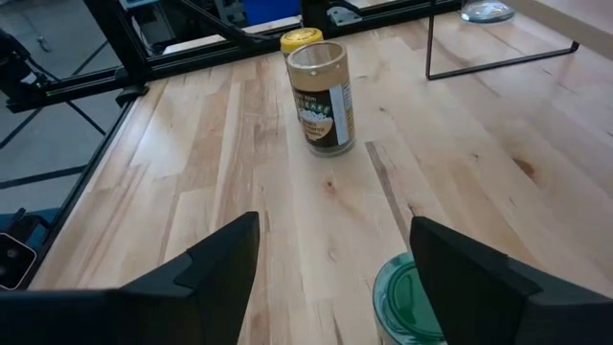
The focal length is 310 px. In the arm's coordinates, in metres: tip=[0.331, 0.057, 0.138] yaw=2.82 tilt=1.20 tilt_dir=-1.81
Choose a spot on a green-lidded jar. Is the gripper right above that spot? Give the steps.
Green-lidded jar: pixel (410, 297)
Where the gripper would land: below the picture
Gap right in the picture ≈ 0.023 m
Gap up in the picture ≈ -0.008 m (as if seen from straight overhead; perspective puts the point's pixel above the landing spot)
Picture right, in the arm's axes = (cos(yaw), sin(yaw)) = (cos(2.82), sin(2.82)) = (-0.949, 0.316)
Picture up, in the arm's axes = (-sin(yaw), cos(yaw)) = (-0.316, -0.949)
Move = gap right × picture right + gap up × picture up = 0.023 × (-0.949, 0.316) + (-0.008) × (-0.316, -0.949) = (-0.019, 0.015) m
Goal = tip + move = (0.331, 0.057) + (-0.019, 0.015) = (0.312, 0.072) m
Distance to move = √((-0.019)² + 0.015²) = 0.024 m
Lined up (within 0.02 m)? 0.024 ≥ 0.02, so no
